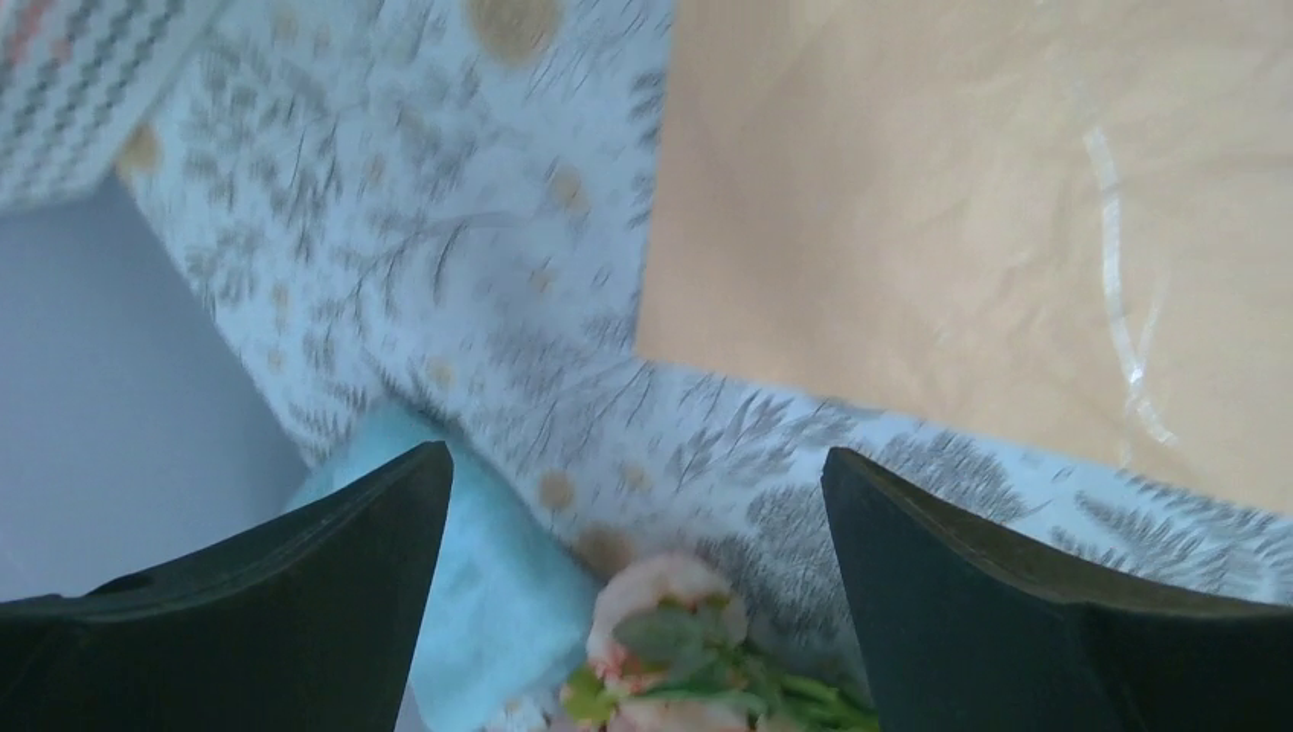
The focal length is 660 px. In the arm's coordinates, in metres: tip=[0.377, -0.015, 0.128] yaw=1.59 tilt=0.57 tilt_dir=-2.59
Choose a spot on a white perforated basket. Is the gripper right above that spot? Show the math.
White perforated basket: at (92, 52)
Where the gripper would land: (739, 309)
Error right in the image ≈ -0.251 m
Error up in the image ≈ 0.092 m
Image right, in the arm's axes = (cos(yaw), sin(yaw)) = (cos(1.59), sin(1.59)) = (-0.019, 1.000)
Image up, in the arm's axes = (-sin(yaw), cos(yaw)) = (-1.000, -0.019)
Move = error right * image right + error up * image up = -0.251 * (-0.019, 1.000) + 0.092 * (-1.000, -0.019) = (-0.087, -0.253) m
New position = tip + move = (0.377, -0.015) + (-0.087, -0.253) = (0.290, -0.268) m
Distance to move = sqrt((-0.087)^2 + (-0.253)^2) = 0.268 m
Lined up (within 0.02 m)? 0.268 >= 0.02, so no
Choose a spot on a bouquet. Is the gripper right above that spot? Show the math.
Bouquet: at (676, 674)
Where the gripper would land: (739, 309)
Error right in the image ≈ -0.010 m
Error up in the image ≈ -0.147 m
Image right, in the arm's axes = (cos(yaw), sin(yaw)) = (cos(1.59), sin(1.59)) = (-0.019, 1.000)
Image up, in the arm's axes = (-sin(yaw), cos(yaw)) = (-1.000, -0.019)
Move = error right * image right + error up * image up = -0.010 * (-0.019, 1.000) + (-0.147) * (-1.000, -0.019) = (0.147, -0.007) m
New position = tip + move = (0.377, -0.015) + (0.147, -0.007) = (0.524, -0.022) m
Distance to move = sqrt(0.147^2 + (-0.007)^2) = 0.147 m
Lined up (within 0.02 m)? 0.147 >= 0.02, so no
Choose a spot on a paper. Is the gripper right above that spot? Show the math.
Paper: at (972, 224)
Where the gripper would land: (739, 309)
Error right in the image ≈ 0.077 m
Error up in the image ≈ 0.038 m
Image right, in the arm's axes = (cos(yaw), sin(yaw)) = (cos(1.59), sin(1.59)) = (-0.019, 1.000)
Image up, in the arm's axes = (-sin(yaw), cos(yaw)) = (-1.000, -0.019)
Move = error right * image right + error up * image up = 0.077 * (-0.019, 1.000) + 0.038 * (-1.000, -0.019) = (-0.039, 0.076) m
New position = tip + move = (0.377, -0.015) + (-0.039, 0.076) = (0.338, 0.061) m
Distance to move = sqrt((-0.039)^2 + 0.076^2) = 0.085 m
Lined up (within 0.02 m)? 0.085 >= 0.02, so no
